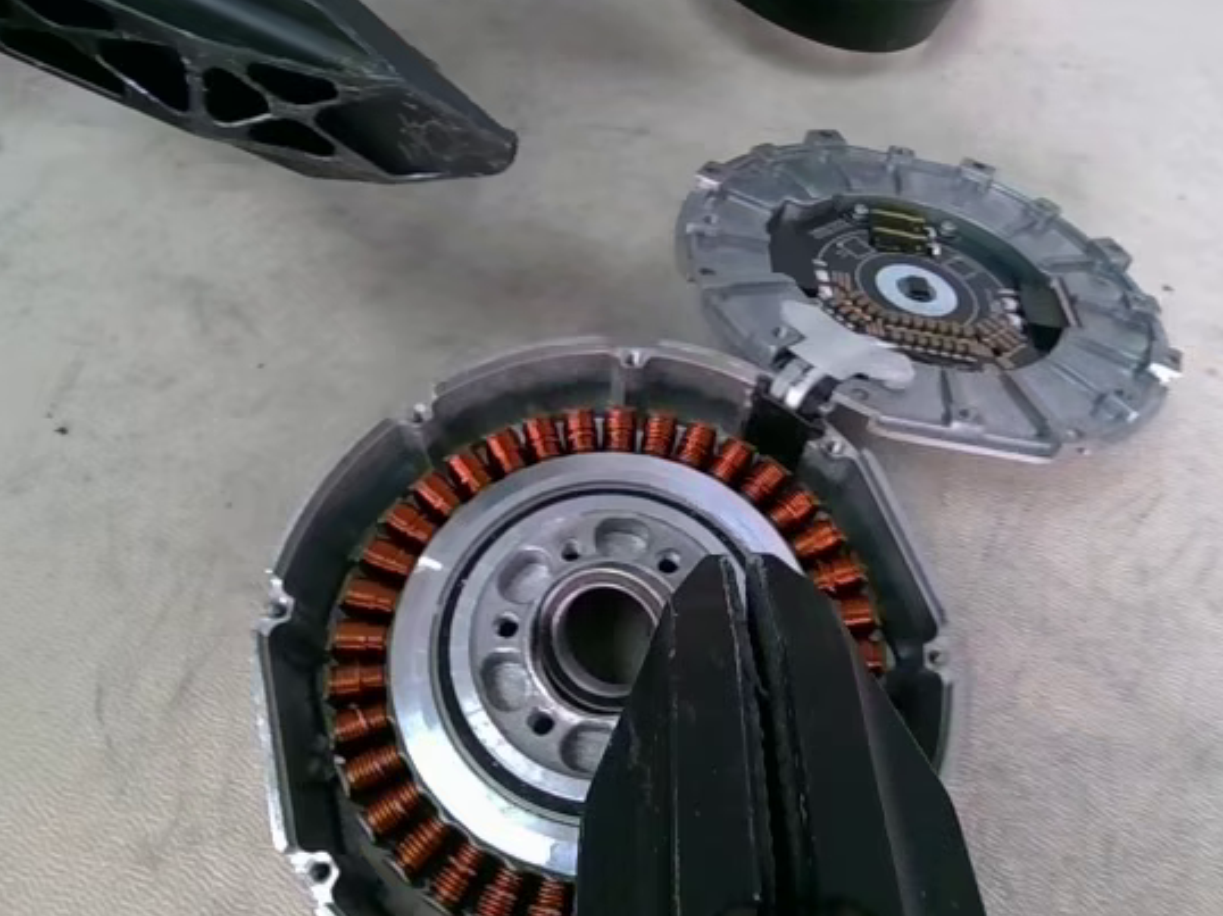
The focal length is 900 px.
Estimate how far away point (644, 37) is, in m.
0.222
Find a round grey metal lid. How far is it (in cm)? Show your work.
Position in the image: (901, 285)
Edges: (678, 245), (1176, 351)
Span in pixels = sqrt((1176 - 678)**2 + (351 - 245)**2) = 509 px
Physical span ~ 9.0 cm
Depth = focal length * physical span / span in pixels = 900 * 9.0 / 509 = 15.9 cm
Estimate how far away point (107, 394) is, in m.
0.164
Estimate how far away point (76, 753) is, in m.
0.132
